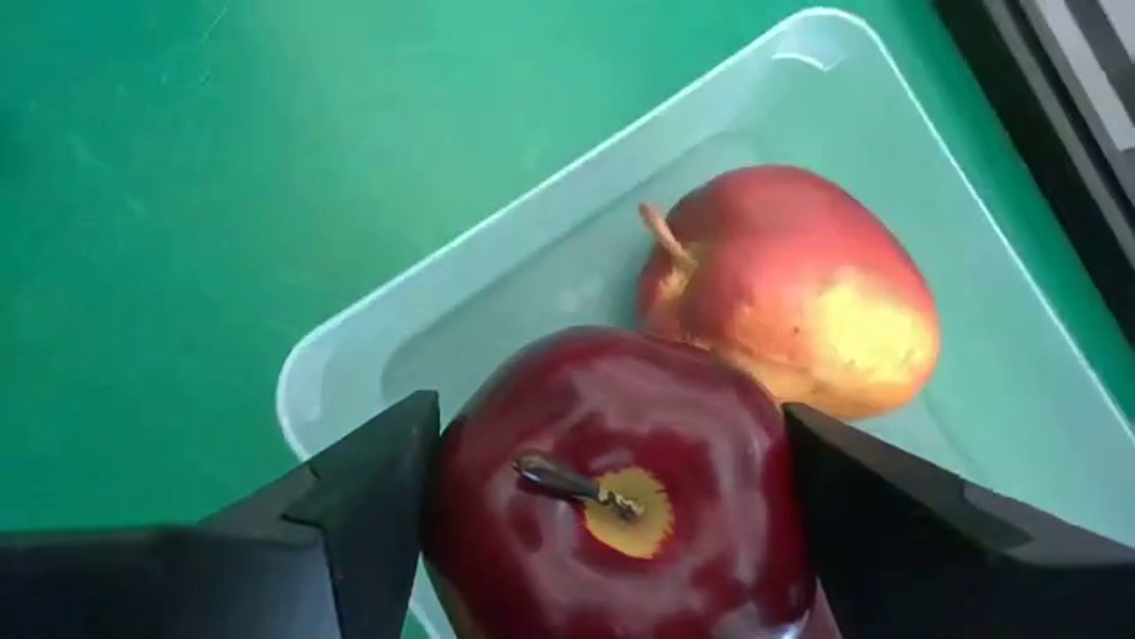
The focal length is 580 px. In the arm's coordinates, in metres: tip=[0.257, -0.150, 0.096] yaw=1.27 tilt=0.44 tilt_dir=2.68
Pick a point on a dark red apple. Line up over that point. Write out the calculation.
Dark red apple: pixel (610, 489)
Where the gripper would land: (621, 420)
Offset right in the image ≈ -0.006 m
Offset up in the image ≈ -0.007 m
Image right, in the arm's axes = (cos(yaw), sin(yaw)) = (cos(1.27), sin(1.27)) = (0.296, 0.955)
Image up, in the arm's axes = (-sin(yaw), cos(yaw)) = (-0.955, 0.296)
Move = offset right × image right + offset up × image up = -0.006 × (0.296, 0.955) + (-0.007) × (-0.955, 0.296) = (0.005, -0.008) m
Goal = tip + move = (0.257, -0.150) + (0.005, -0.008) = (0.262, -0.158) m
Length of the move = √(0.005² + (-0.008)²) = 0.009 m
Lined up already (within 0.02 m)? 0.009 < 0.02, so yes
